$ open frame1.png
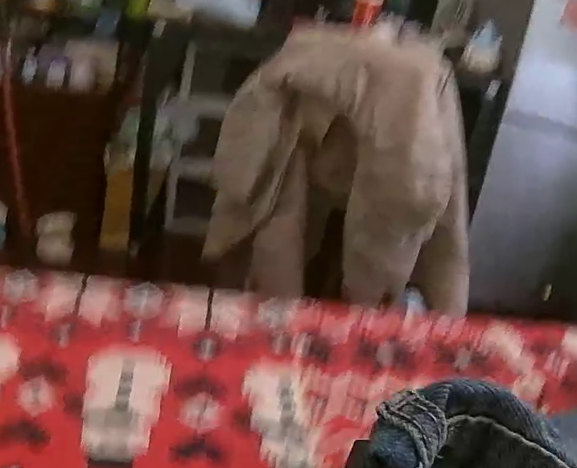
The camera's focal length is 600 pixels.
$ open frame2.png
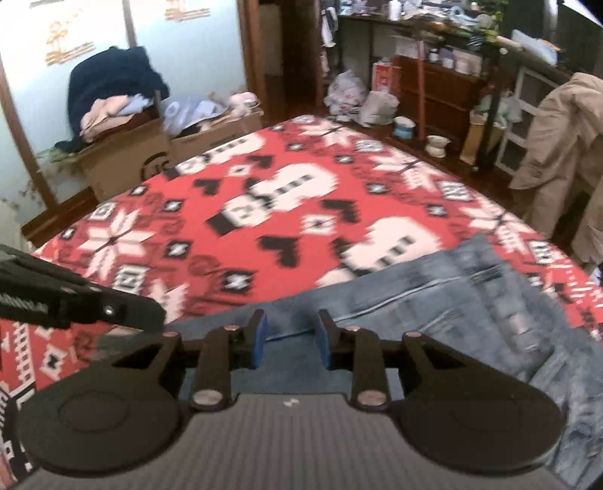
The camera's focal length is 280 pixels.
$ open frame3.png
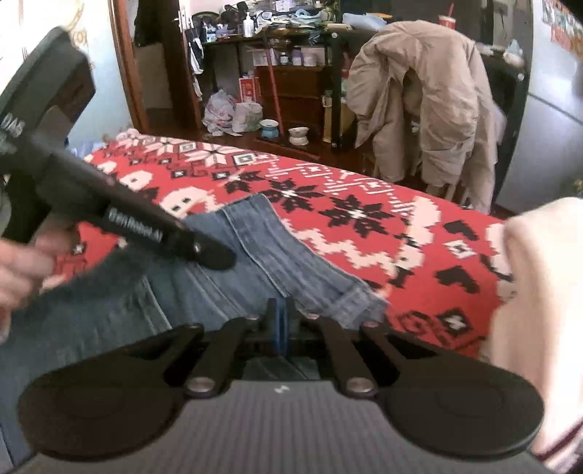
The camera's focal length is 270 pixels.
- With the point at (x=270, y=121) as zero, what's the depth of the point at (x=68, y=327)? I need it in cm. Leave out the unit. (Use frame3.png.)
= -156
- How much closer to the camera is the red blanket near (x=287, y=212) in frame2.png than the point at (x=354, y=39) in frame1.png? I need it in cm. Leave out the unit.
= 89
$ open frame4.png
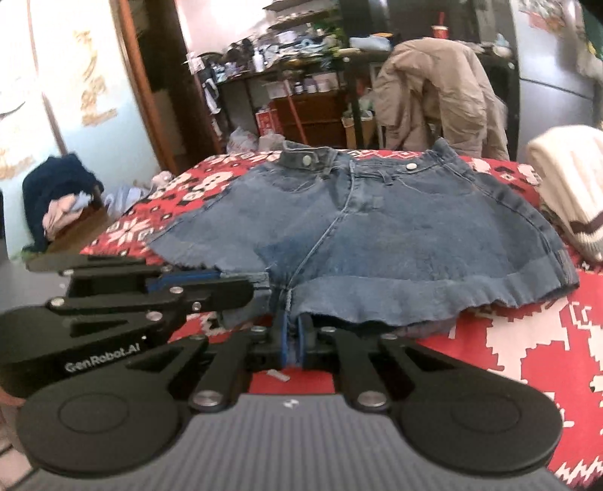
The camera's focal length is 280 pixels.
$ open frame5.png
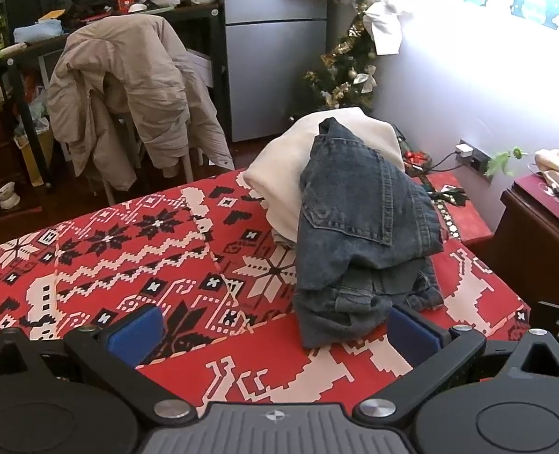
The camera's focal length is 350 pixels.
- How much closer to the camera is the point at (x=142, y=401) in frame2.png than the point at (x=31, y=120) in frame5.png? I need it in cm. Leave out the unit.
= 90
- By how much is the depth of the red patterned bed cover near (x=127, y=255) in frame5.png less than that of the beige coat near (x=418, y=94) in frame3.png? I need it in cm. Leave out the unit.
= 24
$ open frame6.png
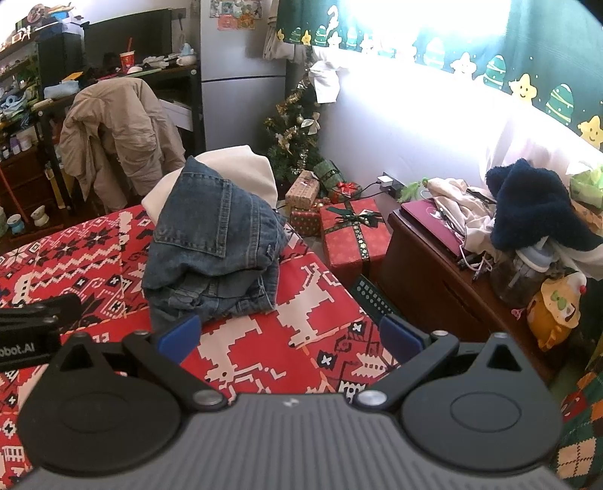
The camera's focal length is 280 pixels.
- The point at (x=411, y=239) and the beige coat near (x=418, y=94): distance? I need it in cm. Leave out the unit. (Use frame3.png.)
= 71
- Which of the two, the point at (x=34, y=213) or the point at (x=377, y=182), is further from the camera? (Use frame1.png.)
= point at (x=34, y=213)
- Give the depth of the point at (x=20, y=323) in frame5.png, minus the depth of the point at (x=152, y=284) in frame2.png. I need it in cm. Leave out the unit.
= 11
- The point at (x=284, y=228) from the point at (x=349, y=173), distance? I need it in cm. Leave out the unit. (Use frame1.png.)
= 19
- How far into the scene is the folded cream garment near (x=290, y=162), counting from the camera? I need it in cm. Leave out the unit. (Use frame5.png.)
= 43
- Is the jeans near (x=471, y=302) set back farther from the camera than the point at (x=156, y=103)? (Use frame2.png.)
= No.
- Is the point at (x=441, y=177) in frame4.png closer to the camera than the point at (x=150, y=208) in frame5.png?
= Yes.
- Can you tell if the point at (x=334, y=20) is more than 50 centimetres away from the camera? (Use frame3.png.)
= Yes.
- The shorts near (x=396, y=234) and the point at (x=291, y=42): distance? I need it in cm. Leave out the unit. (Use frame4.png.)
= 212
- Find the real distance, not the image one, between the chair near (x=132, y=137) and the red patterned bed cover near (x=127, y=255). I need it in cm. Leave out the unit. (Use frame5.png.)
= 57
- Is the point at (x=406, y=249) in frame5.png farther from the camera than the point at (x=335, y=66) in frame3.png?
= No.
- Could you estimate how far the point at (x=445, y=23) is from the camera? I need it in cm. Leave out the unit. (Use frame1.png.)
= 201
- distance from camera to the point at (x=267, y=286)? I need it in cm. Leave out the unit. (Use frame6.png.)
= 40
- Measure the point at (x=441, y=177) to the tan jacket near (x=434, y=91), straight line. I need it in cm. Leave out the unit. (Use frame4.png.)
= 77
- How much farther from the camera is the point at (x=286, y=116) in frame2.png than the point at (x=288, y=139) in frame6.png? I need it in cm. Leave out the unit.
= 36
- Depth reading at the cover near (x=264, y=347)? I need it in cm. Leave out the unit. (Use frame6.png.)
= 34
